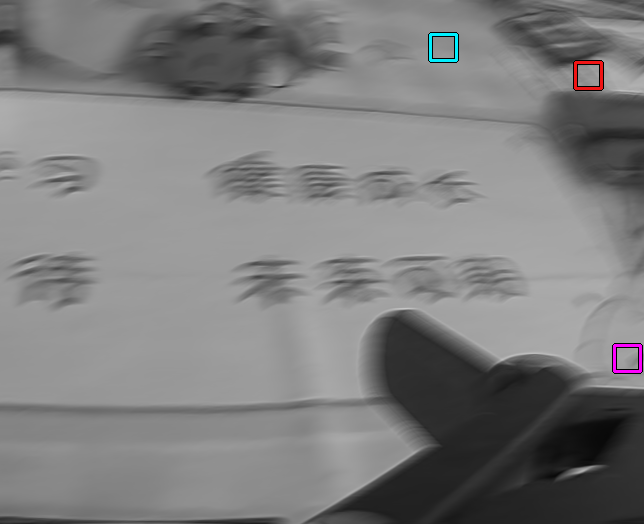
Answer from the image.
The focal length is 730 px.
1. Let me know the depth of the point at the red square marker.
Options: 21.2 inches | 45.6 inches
21.2 inches
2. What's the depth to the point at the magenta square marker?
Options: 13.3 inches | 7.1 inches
13.3 inches
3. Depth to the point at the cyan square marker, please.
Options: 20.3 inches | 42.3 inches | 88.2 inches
20.3 inches
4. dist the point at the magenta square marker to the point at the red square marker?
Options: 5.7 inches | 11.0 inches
11.0 inches
